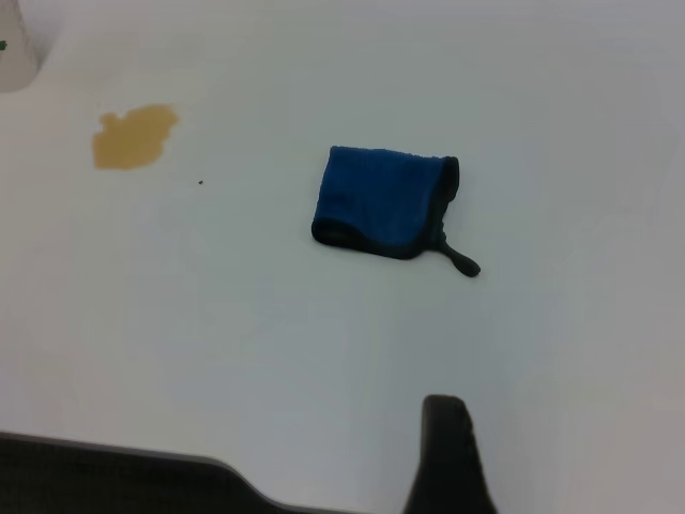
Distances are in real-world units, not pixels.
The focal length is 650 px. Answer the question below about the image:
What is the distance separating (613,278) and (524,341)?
0.098 m

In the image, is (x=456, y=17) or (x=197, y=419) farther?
(x=456, y=17)

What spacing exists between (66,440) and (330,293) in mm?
220

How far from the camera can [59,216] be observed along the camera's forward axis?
56.5 centimetres

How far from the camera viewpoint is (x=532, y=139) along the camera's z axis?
614 mm

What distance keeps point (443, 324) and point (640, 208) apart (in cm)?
21.3

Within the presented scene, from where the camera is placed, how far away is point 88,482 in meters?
0.443

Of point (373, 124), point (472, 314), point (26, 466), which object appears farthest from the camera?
point (373, 124)

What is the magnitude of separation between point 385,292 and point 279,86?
25.4 centimetres

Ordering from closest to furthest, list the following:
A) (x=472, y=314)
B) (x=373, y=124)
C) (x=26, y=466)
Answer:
(x=26, y=466) < (x=472, y=314) < (x=373, y=124)

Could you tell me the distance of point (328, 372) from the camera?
1.612 ft

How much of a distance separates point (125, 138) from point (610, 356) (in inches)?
18.14

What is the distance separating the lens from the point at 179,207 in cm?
57.2

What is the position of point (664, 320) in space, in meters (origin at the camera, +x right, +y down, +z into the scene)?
(0.257, 0.046, 0.515)

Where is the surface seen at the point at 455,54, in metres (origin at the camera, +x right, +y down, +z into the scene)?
(0.122, -0.215, 0.675)

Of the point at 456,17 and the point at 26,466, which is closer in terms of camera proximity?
the point at 26,466

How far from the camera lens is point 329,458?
45.8 centimetres

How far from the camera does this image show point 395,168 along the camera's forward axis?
577 millimetres

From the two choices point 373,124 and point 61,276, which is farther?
point 373,124

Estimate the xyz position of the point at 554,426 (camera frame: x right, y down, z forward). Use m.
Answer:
(0.156, 0.118, 0.470)

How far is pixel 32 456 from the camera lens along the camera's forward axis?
45.3 centimetres

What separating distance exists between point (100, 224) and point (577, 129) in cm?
44.4

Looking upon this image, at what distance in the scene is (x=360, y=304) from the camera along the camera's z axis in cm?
52.2
